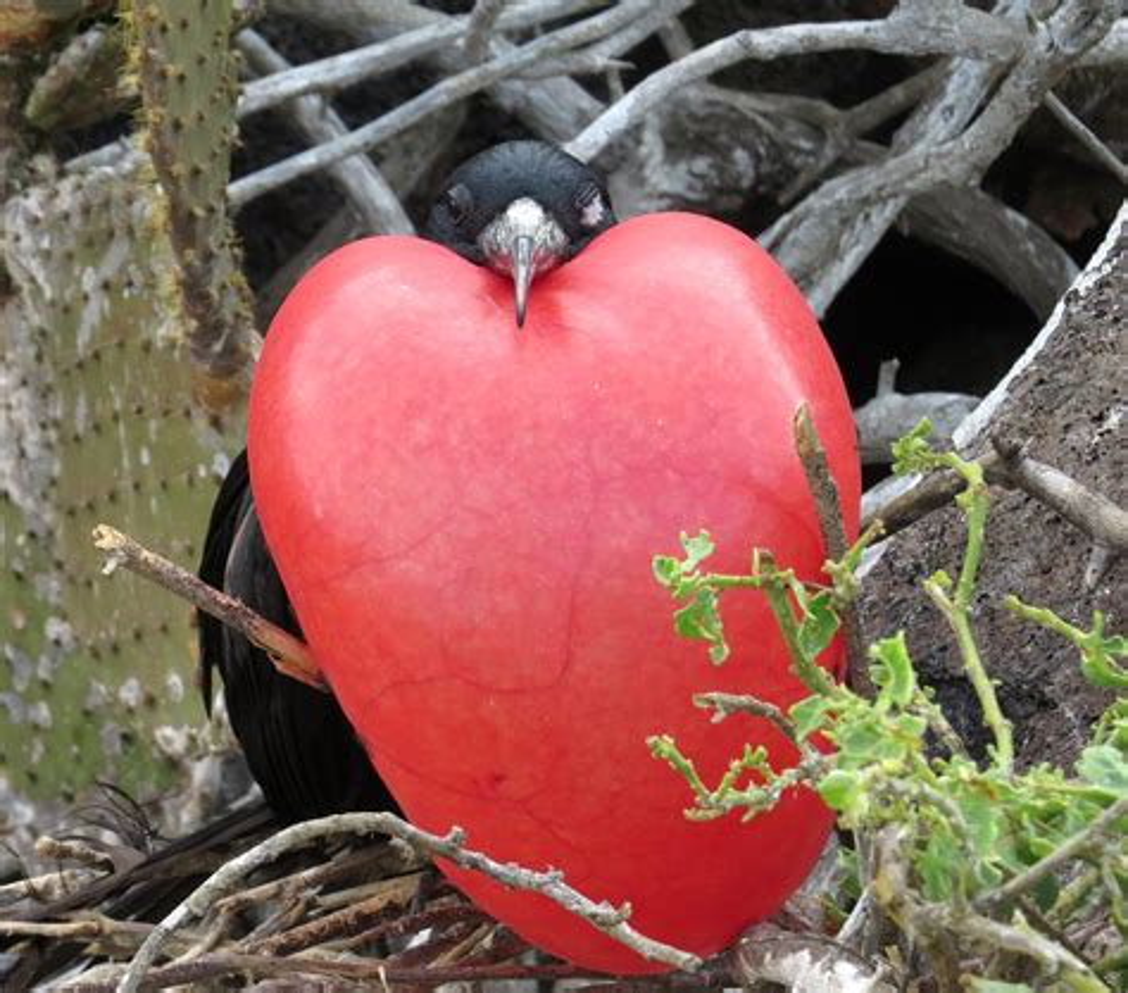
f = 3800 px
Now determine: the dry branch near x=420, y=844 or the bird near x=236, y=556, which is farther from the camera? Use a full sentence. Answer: Of the pair the dry branch near x=420, y=844 and the bird near x=236, y=556, the one farther out is the bird.
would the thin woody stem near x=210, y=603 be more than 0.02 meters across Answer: no
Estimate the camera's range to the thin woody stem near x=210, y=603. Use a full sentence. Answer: The distance between the lens and the thin woody stem near x=210, y=603 is 134 centimeters.
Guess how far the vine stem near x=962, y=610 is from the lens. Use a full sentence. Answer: From the viewpoint of this photo, the vine stem near x=962, y=610 is 113 centimeters away.
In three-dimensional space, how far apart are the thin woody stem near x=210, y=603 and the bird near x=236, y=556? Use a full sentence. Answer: As the crow flies, the thin woody stem near x=210, y=603 to the bird near x=236, y=556 is 20 centimeters.
